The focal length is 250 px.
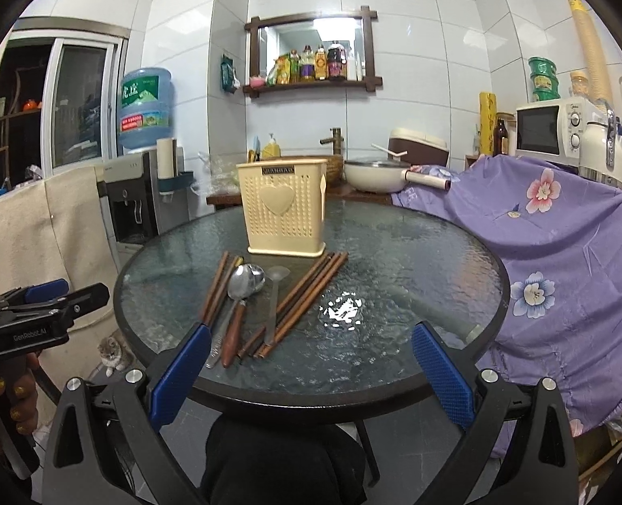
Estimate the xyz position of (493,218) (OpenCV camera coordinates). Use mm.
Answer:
(594, -110, 647)

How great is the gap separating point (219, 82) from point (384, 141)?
930 mm

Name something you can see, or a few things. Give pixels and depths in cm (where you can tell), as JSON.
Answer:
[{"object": "translucent spoon", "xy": [274, 302], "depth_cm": 29.4}, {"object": "round glass table", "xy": [411, 265]}, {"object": "cream perforated utensil holder", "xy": [284, 207], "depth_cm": 39.3}, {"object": "wooden handle", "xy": [233, 340], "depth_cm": 21.5}, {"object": "microwave", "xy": [553, 130]}]

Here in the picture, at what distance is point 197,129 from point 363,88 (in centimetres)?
89.8

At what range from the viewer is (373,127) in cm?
121.3

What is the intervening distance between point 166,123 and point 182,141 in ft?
0.431

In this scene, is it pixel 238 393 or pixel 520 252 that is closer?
pixel 238 393

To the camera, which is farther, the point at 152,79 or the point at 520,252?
the point at 152,79

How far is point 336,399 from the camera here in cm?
16.7

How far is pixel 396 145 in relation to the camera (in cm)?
104.1

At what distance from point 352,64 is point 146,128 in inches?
41.69

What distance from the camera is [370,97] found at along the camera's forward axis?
1.148 m

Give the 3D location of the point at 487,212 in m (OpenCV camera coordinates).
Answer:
(0.594, -0.133, 0.679)

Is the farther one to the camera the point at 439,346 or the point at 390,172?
the point at 390,172

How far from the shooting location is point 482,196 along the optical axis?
748mm

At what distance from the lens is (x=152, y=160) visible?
83.8 centimetres

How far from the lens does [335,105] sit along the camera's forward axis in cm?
120.1

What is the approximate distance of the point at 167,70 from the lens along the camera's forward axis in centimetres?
79.5
